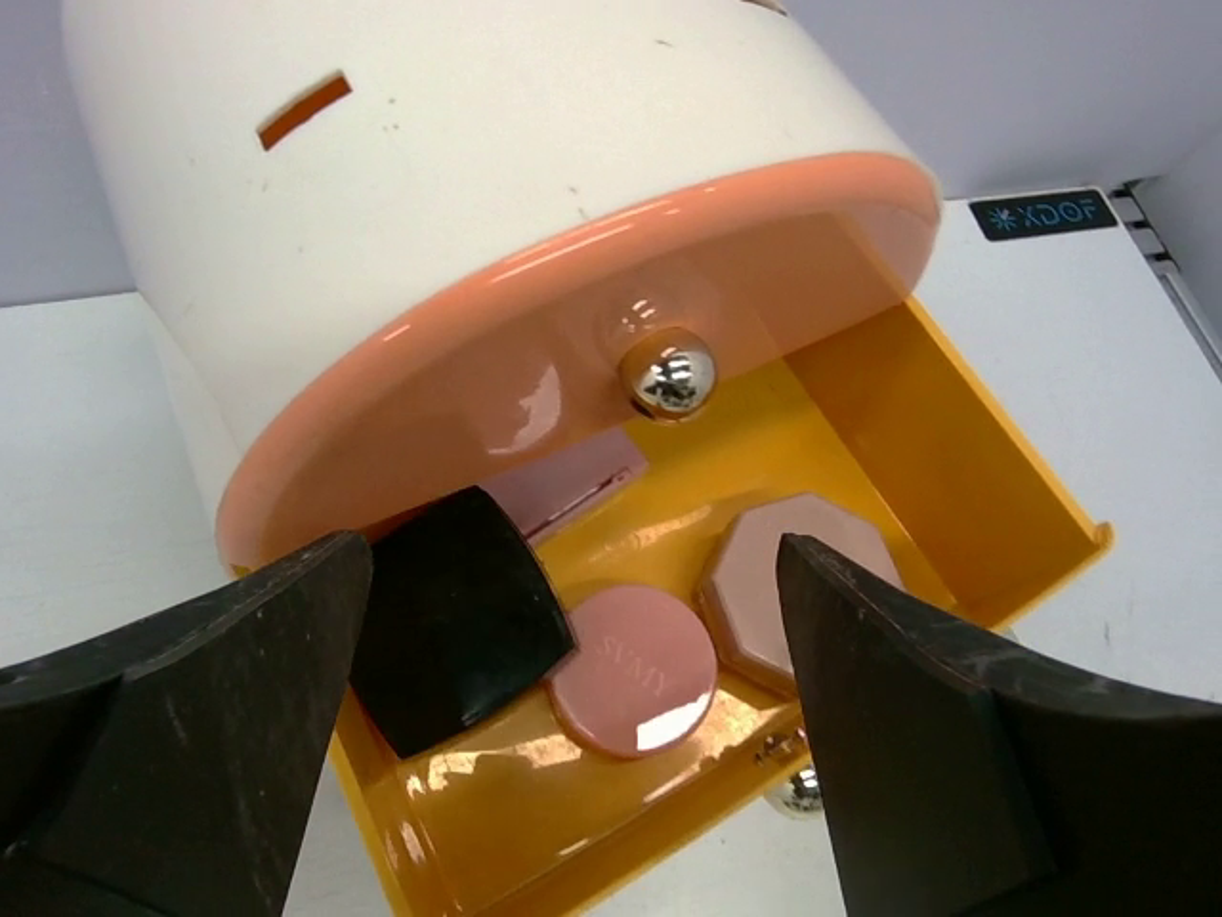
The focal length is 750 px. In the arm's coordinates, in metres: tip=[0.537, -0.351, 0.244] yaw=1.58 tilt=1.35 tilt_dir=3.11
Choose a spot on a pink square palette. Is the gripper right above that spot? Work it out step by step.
Pink square palette: at (566, 484)
Spot straight below the gripper: (533, 647)
Offset right in the picture ≈ 0.011 m
Offset up in the picture ≈ 0.061 m
Picture right, in the arm's axes = (cos(yaw), sin(yaw)) = (cos(1.58), sin(1.58)) = (-0.009, 1.000)
Picture up, in the arm's axes = (-sin(yaw), cos(yaw)) = (-1.000, -0.009)
Move = offset right × picture right + offset up × picture up = 0.011 × (-0.009, 1.000) + 0.061 × (-1.000, -0.009) = (-0.061, 0.010) m
Target = tip + move = (0.537, -0.351) + (-0.061, 0.010) = (0.476, -0.341) m
Length of the move = √((-0.061)² + 0.010²) = 0.062 m
Lined up (within 0.02 m)? 0.062 ≥ 0.02, so no
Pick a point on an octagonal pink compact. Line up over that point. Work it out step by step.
Octagonal pink compact: at (753, 568)
Spot straight below the gripper: (533, 647)
Offset right in the picture ≈ 0.071 m
Offset up in the picture ≈ 0.027 m
Picture right, in the arm's axes = (cos(yaw), sin(yaw)) = (cos(1.58), sin(1.58)) = (-0.009, 1.000)
Picture up, in the arm's axes = (-sin(yaw), cos(yaw)) = (-1.000, -0.009)
Move = offset right × picture right + offset up × picture up = 0.071 × (-0.009, 1.000) + 0.027 × (-1.000, -0.009) = (-0.028, 0.071) m
Target = tip + move = (0.537, -0.351) + (-0.028, 0.071) = (0.509, -0.280) m
Length of the move = √((-0.028)² + 0.071²) = 0.076 m
Lined up before the move (within 0.02 m)? 0.076 ≥ 0.02, so no
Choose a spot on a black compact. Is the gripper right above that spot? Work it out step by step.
Black compact: at (459, 612)
Spot straight below the gripper: (533, 647)
Offset right in the picture ≈ -0.023 m
Offset up in the picture ≈ 0.010 m
Picture right, in the arm's axes = (cos(yaw), sin(yaw)) = (cos(1.58), sin(1.58)) = (-0.009, 1.000)
Picture up, in the arm's axes = (-sin(yaw), cos(yaw)) = (-1.000, -0.009)
Move = offset right × picture right + offset up × picture up = -0.023 × (-0.009, 1.000) + 0.010 × (-1.000, -0.009) = (-0.010, -0.023) m
Target = tip + move = (0.537, -0.351) + (-0.010, -0.023) = (0.527, -0.374) m
Length of the move = √((-0.010)² + (-0.023)²) = 0.025 m
Lined up (within 0.02 m)? 0.025 ≥ 0.02, so no
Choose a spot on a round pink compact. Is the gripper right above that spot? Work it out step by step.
Round pink compact: at (642, 671)
Spot straight below the gripper: (533, 647)
Offset right in the picture ≈ 0.037 m
Offset up in the picture ≈ -0.003 m
Picture right, in the arm's axes = (cos(yaw), sin(yaw)) = (cos(1.58), sin(1.58)) = (-0.009, 1.000)
Picture up, in the arm's axes = (-sin(yaw), cos(yaw)) = (-1.000, -0.009)
Move = offset right × picture right + offset up × picture up = 0.037 × (-0.009, 1.000) + (-0.003) × (-1.000, -0.009) = (0.003, 0.037) m
Target = tip + move = (0.537, -0.351) + (0.003, 0.037) = (0.540, -0.314) m
Length of the move = √(0.003² + 0.037²) = 0.037 m
Lined up (within 0.02 m)? 0.037 ≥ 0.02, so no
